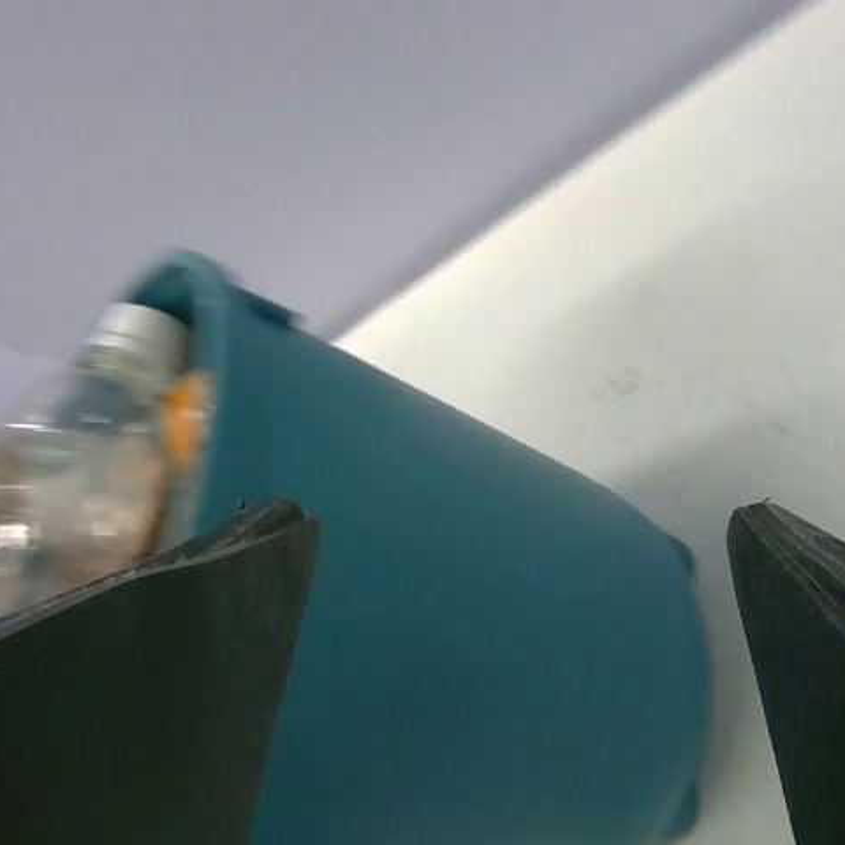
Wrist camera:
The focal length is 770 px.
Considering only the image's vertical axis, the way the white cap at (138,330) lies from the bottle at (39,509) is up.
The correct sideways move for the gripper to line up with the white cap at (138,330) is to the left.
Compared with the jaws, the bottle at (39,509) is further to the left in the image.
